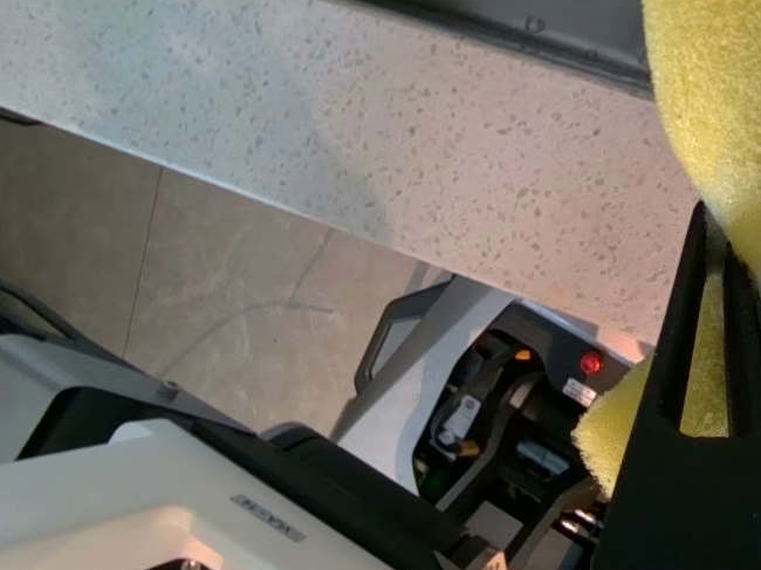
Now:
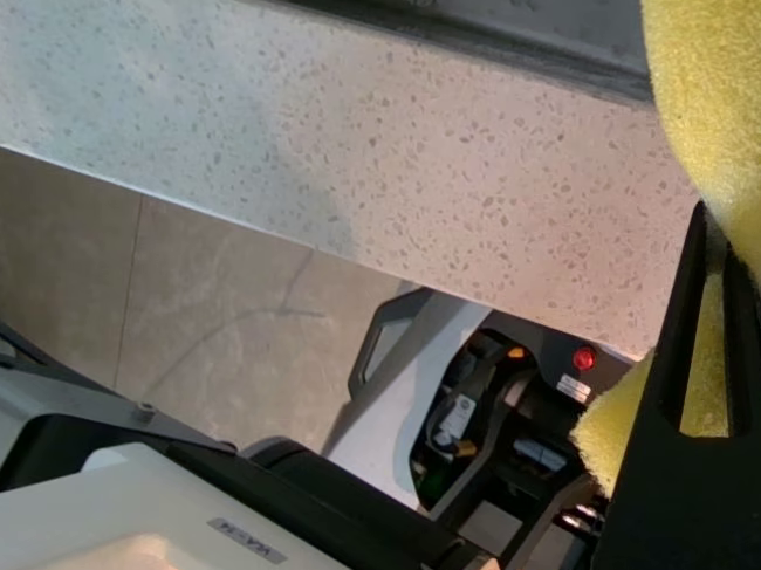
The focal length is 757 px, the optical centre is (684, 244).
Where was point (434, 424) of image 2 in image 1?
[439, 423]
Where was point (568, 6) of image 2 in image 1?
[597, 11]
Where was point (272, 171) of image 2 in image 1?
[312, 156]
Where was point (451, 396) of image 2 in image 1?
[456, 395]
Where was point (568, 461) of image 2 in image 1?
[570, 465]
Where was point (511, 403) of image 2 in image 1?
[515, 405]
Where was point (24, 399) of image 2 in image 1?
[55, 371]
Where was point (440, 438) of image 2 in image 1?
[444, 437]
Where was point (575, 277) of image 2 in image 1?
[604, 270]
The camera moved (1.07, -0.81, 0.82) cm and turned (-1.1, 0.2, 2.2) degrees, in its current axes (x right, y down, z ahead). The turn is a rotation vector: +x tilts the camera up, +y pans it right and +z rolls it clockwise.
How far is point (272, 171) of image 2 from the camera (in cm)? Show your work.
In image 1: (312, 156)
Lens distortion: small
Corrected for the turn = (312, 156) rotated by (1.1, -0.2, -2.2) degrees = (304, 156)
Disparity in x = 304 - 272 = 32 px
Pixels from centre = 304 - 684 = -380 px
Depth = (focal length · move right - pixels from centre · move ahead) / disparity = (757 · 1.07 - (-380) · 0.82) / 32 = (809.99 - (-311.6)) / 32 = 1121.59 / 32 = 35.0 cm
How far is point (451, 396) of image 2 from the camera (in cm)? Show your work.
In image 1: (456, 395)
Lens distortion: small
Corrected for the turn = (456, 395) rotated by (1.1, -0.2, -2.2) degrees = (460, 389)
Disparity in x = 460 - 451 = 9 px, too small to triangulate
Estimated depth ≈ 108.3 cm
